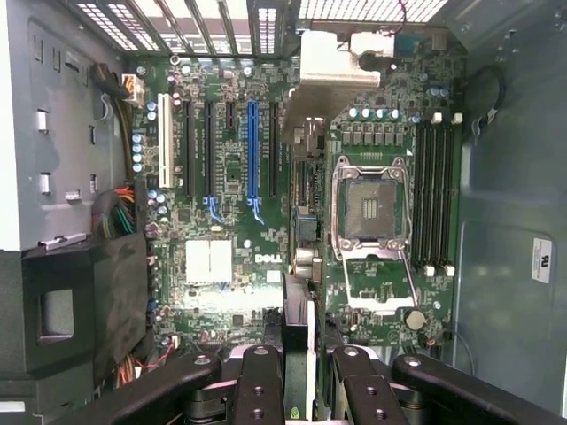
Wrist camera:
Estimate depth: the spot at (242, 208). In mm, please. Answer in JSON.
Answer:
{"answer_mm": 343}
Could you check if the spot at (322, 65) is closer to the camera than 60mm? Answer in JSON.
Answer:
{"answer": false}
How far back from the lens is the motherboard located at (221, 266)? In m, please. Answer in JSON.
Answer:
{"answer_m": 0.341}
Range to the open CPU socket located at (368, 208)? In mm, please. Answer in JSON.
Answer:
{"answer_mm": 346}
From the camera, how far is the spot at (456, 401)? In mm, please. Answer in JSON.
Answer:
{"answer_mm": 86}
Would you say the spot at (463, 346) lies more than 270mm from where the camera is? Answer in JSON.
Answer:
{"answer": true}
